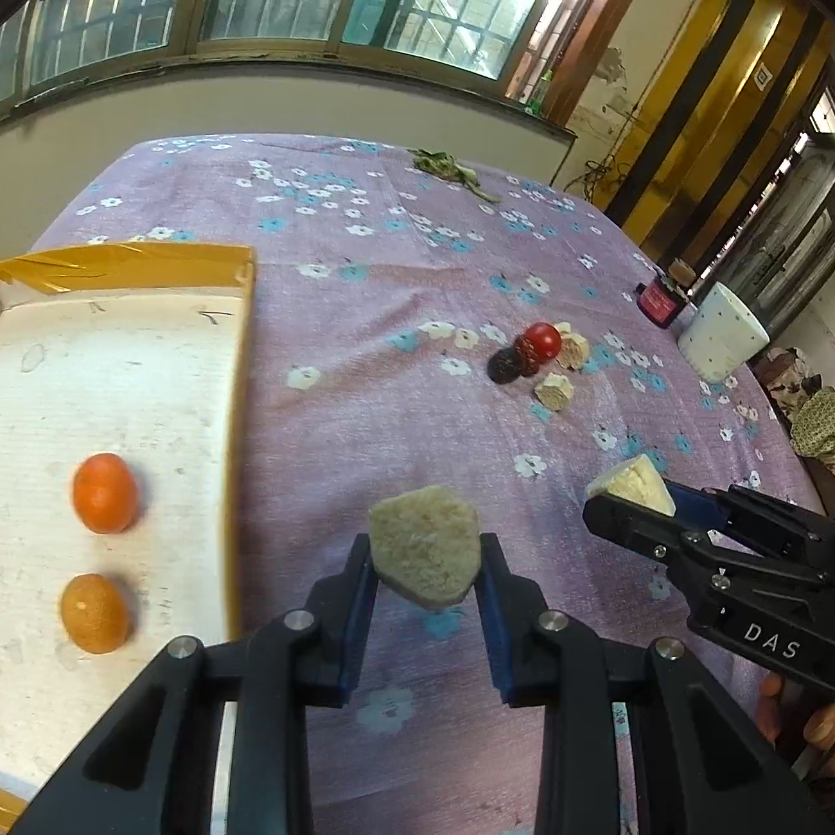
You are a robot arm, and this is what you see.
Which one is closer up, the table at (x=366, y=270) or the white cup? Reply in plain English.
When the table and the white cup are compared by distance to the camera, the closer is the table.

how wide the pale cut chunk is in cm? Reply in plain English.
The true width of the pale cut chunk is 2.8 centimeters.

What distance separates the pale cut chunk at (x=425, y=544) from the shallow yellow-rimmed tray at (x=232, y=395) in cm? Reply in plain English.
distance from the pale cut chunk to the shallow yellow-rimmed tray is roughly 10.7 centimeters

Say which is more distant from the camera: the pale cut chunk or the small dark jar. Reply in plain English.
When the pale cut chunk and the small dark jar are compared by camera distance, the farther is the small dark jar.

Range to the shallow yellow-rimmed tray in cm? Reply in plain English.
The shallow yellow-rimmed tray sits 15.2 centimeters from the camera.

